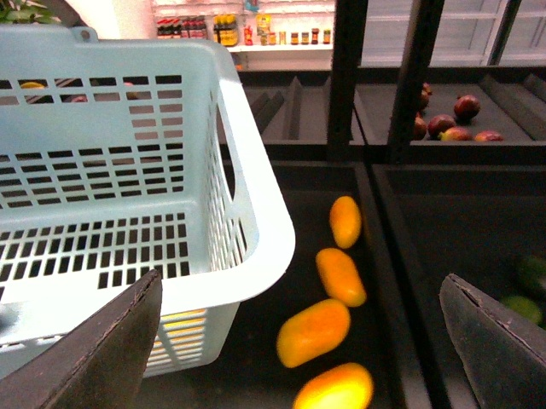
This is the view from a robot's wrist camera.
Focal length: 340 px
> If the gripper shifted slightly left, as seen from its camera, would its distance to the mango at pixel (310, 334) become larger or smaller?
larger
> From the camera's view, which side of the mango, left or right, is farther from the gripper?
right
